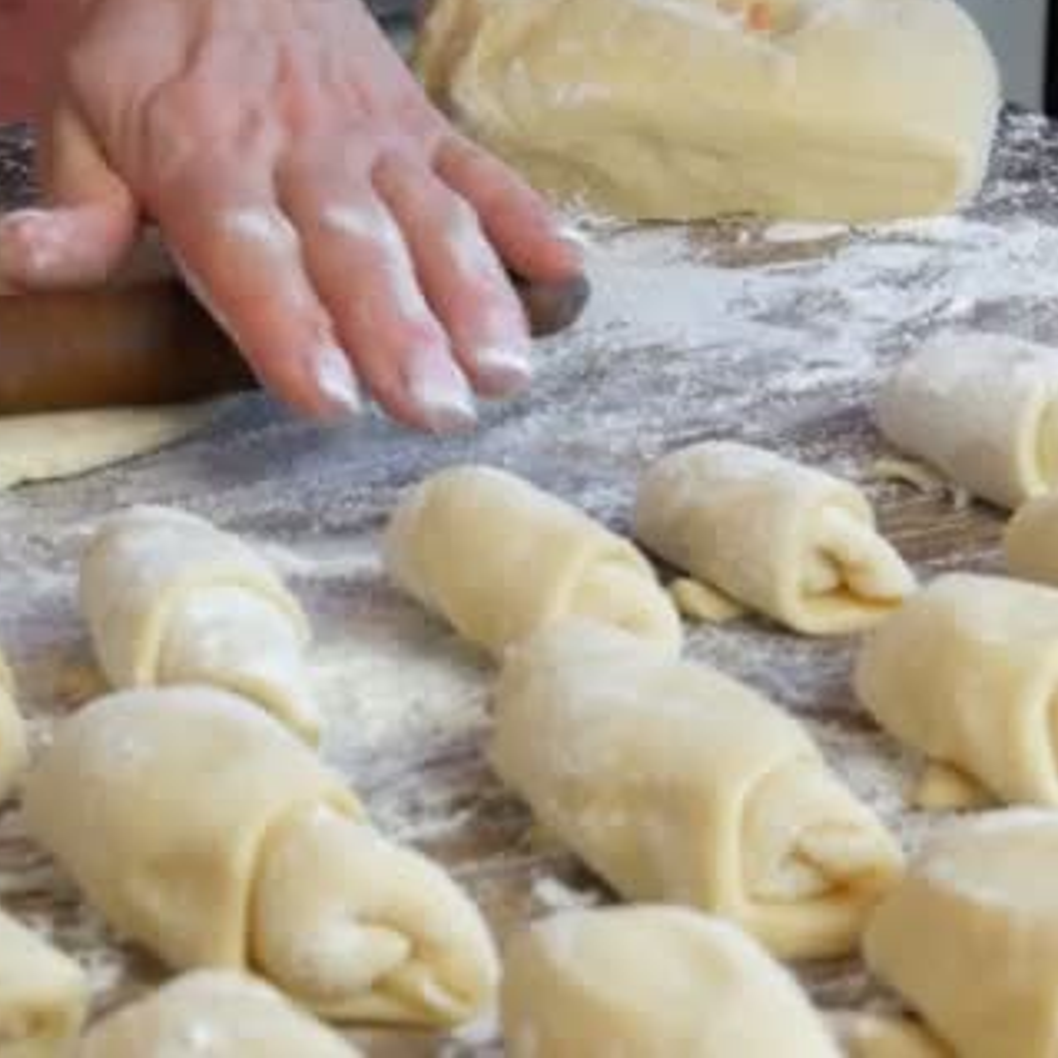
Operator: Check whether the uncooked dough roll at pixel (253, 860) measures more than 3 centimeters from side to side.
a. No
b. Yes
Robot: b
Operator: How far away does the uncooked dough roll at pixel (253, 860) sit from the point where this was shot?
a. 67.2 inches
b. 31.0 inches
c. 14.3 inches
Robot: b
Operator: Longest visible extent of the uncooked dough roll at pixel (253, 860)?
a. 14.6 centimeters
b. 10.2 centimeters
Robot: b
